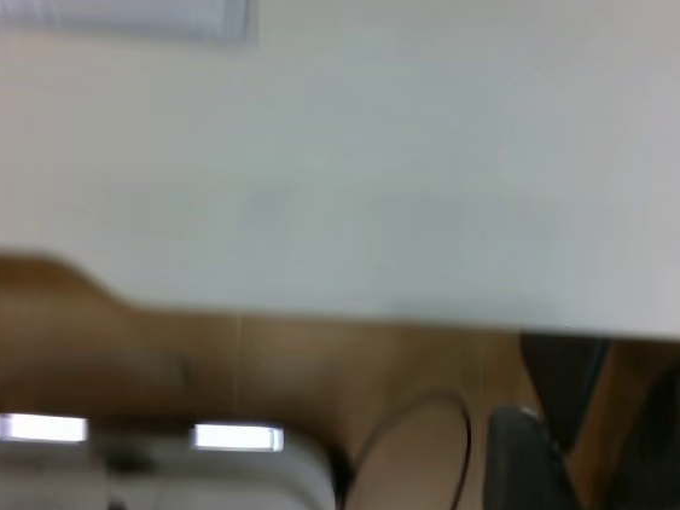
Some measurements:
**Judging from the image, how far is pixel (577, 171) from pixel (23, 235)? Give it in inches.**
12.3

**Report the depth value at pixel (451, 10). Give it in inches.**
16.3

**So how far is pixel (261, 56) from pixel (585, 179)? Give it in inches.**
7.7

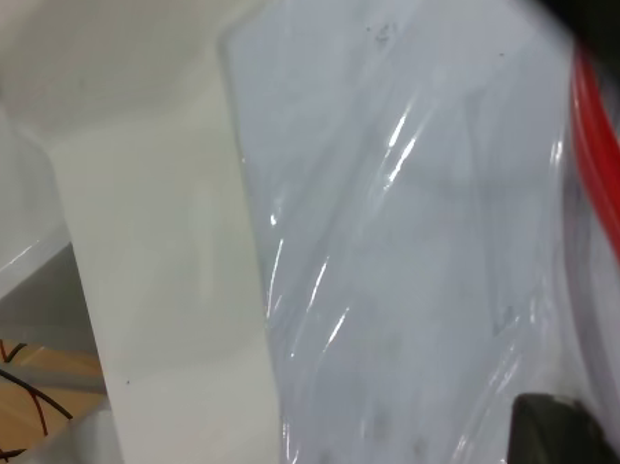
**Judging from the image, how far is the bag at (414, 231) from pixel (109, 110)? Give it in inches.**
7.7

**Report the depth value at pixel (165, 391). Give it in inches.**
14.2

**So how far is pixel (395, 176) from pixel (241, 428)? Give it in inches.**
4.6

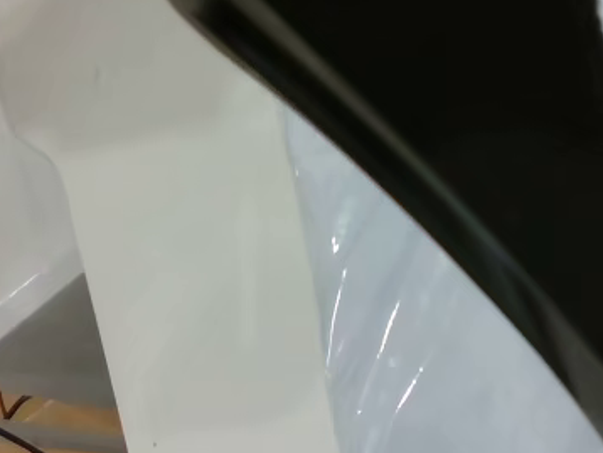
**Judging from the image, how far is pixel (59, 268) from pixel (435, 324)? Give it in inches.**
24.3

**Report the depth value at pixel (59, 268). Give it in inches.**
34.5

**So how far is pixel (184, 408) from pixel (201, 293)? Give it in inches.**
1.7

